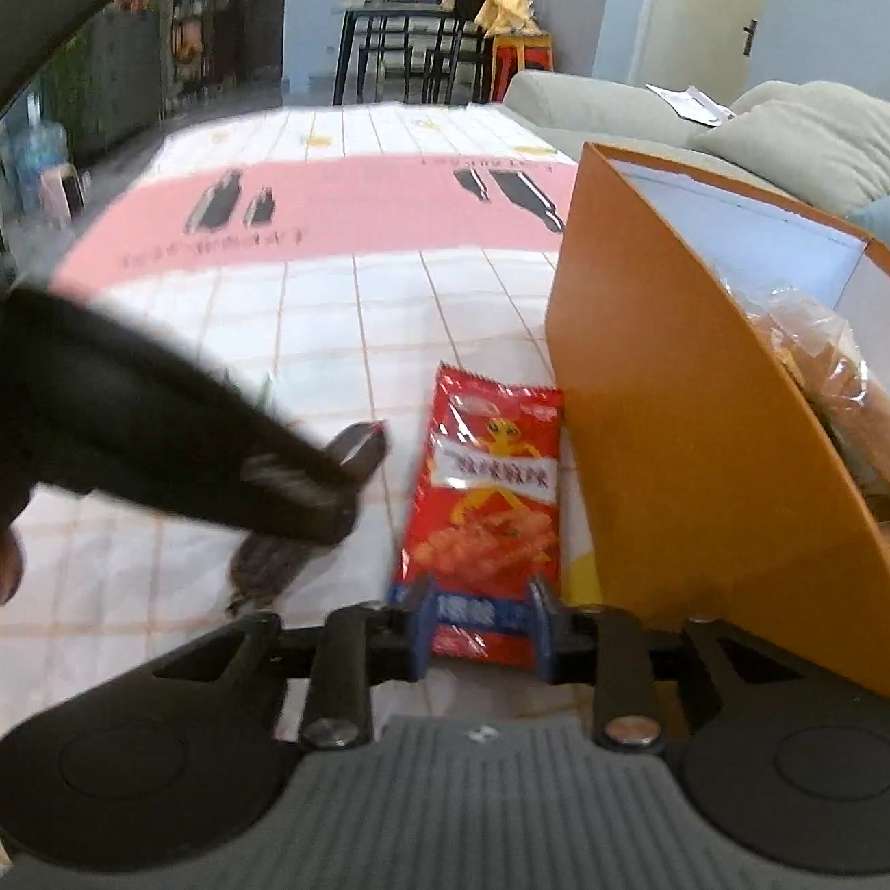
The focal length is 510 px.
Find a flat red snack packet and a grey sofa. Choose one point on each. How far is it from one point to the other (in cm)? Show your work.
Flat red snack packet: pixel (485, 492), depth ≈ 19.5 cm
Grey sofa: pixel (561, 102), depth ≈ 83.6 cm
Offset across the image ≈ 74.6 cm
Depth offset = 83.6 − 19.5 = 64.1 cm
Total distance = √(offset across the image² + depth offset²) = √(74.6² + 64.1²) = 98.4 cm
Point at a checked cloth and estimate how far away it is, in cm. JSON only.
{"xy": [328, 329], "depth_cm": 27.2}
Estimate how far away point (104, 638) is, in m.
0.141
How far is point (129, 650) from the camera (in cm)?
14.0
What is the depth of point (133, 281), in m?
0.295
